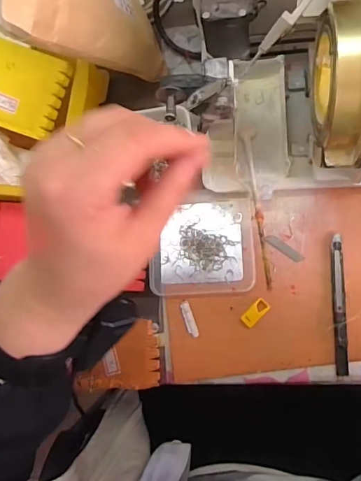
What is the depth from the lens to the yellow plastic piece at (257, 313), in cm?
39.2
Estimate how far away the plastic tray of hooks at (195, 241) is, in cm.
41.6
